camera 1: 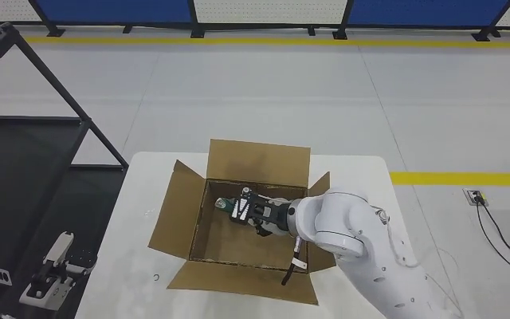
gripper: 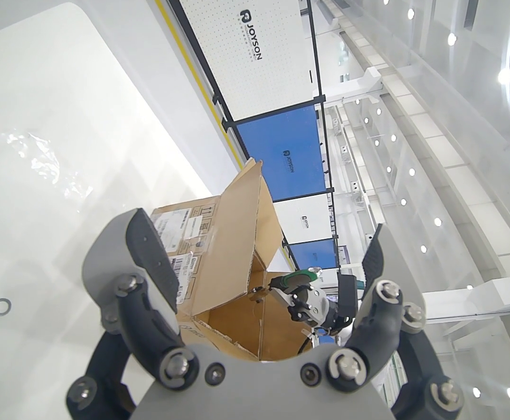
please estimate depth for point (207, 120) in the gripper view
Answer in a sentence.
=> The camera sees point (207, 120) in the gripper view at a depth of 2.31 meters.
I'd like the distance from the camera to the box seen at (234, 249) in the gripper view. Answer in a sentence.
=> From the lens, the box seen at (234, 249) in the gripper view is about 0.30 meters away.
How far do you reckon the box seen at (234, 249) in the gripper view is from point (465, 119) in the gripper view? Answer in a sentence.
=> Measured in 3D, the distance from the box seen at (234, 249) in the gripper view to point (465, 119) in the gripper view is 6.73 meters.
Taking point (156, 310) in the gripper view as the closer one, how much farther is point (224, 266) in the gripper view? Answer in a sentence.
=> Behind point (156, 310) in the gripper view, at a greater camera distance, sits point (224, 266) in the gripper view, by 0.22 meters.
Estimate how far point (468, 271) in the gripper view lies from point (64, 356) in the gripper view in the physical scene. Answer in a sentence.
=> The distance separating point (64, 356) in the gripper view and point (468, 271) in the gripper view is roughly 6.75 meters.
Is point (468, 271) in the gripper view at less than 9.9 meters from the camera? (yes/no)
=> Yes
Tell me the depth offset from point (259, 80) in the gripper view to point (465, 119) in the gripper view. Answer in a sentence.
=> Relative to the camera, point (465, 119) in the gripper view is deeper than point (259, 80) in the gripper view by 2.35 meters.
